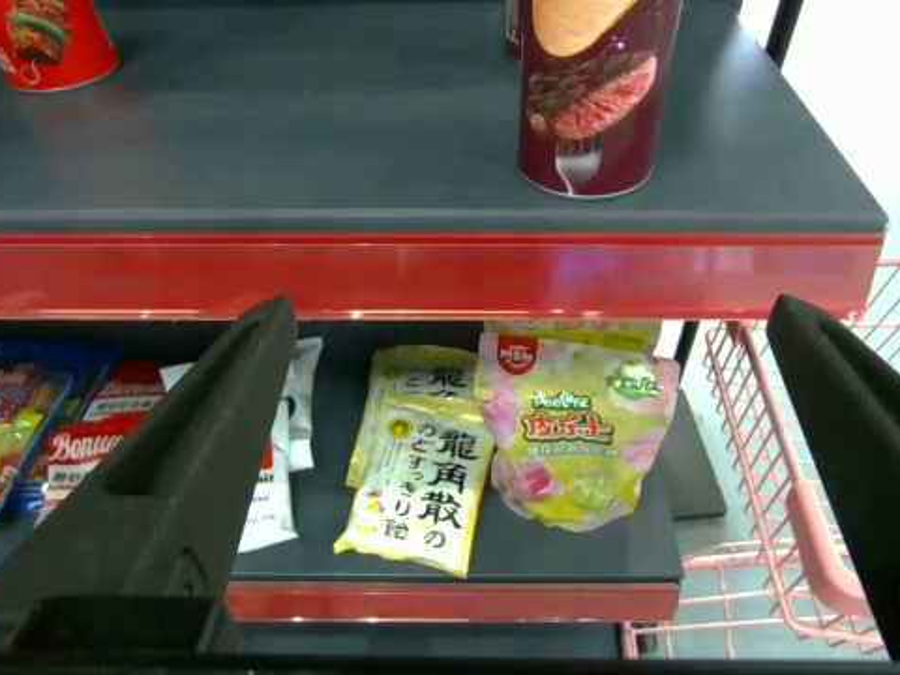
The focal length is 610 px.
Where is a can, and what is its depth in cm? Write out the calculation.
Location: (599, 44)
Endpoints: (522, 97), (663, 99)
Apparent size = √((663 - 522)² + (99 - 97)²) = 141 px
Physical size ≈ 5.8 cm
Depth = focal length · physical size / apparent size = 610 · 5.8 / 141 = 25.1 cm
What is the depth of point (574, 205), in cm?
27.5
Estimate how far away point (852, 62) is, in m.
2.607
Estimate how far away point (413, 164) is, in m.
0.304
